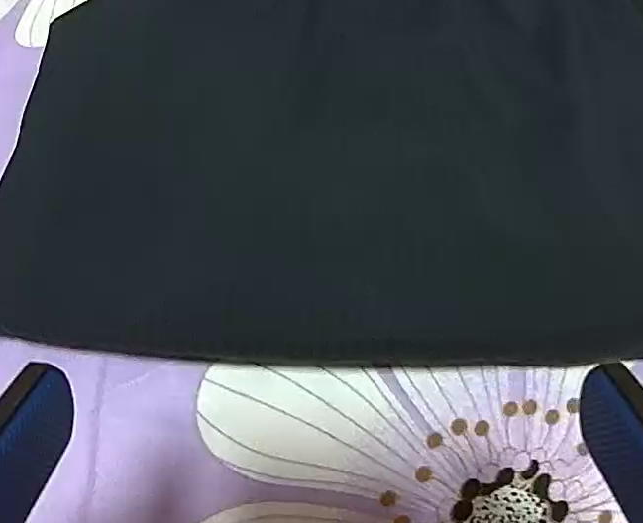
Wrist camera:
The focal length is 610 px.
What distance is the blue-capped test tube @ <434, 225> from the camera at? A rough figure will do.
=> No blue-capped test tube visible
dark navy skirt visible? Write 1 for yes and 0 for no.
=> 1
